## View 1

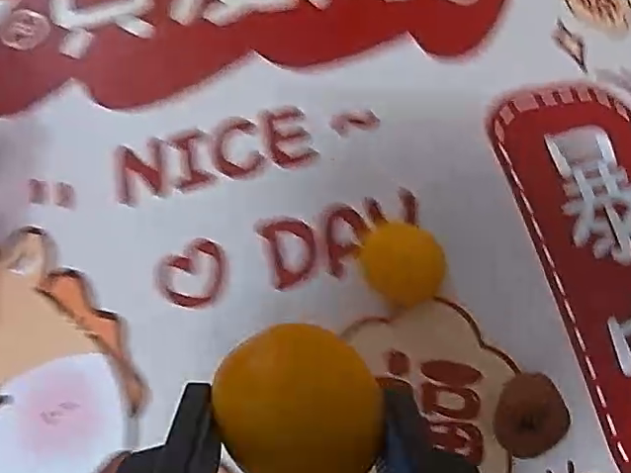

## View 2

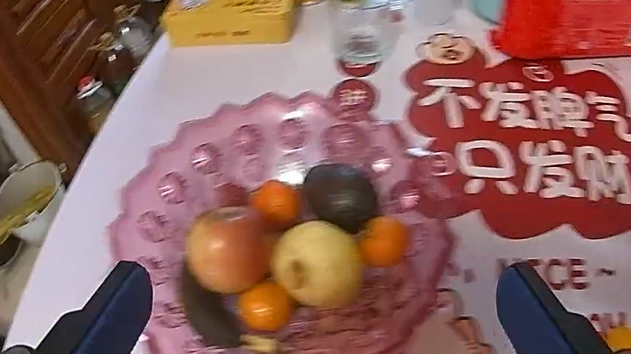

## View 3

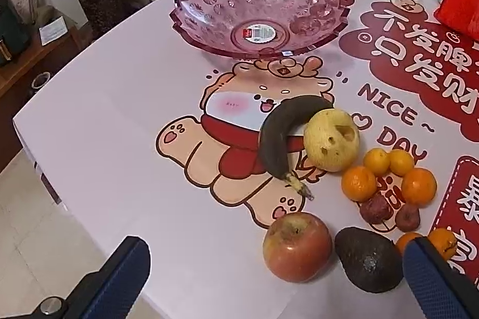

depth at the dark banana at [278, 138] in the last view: 14.5in
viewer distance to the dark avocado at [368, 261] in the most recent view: 10.8in
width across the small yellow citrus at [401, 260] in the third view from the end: 1.5in
